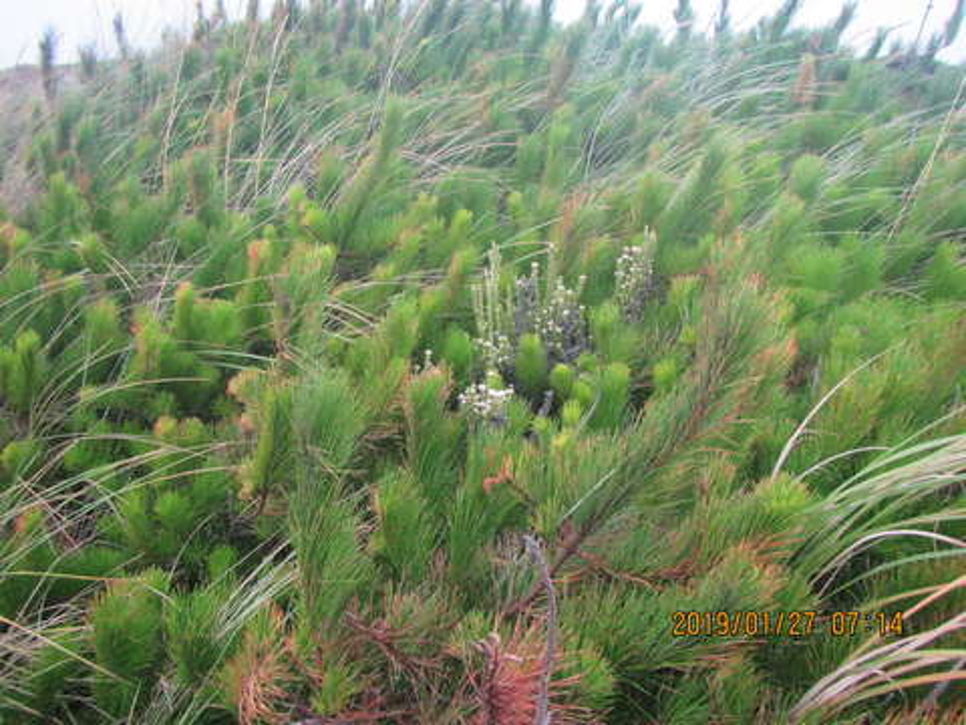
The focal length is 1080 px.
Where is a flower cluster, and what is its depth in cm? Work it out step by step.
Position in the image: (564, 325)
Edge pixels: (562, 282), (564, 361)
Apparent size = √((564 − 562)² + (361 − 282)²) = 79 px
Real size ≈ 20.0 cm
Depth = focal length × real size ÷ apparent size = 1080 × 20.0 ÷ 79 = 273.4 cm
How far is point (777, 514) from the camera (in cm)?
173.9
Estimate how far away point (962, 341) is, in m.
2.184
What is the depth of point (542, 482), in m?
1.765
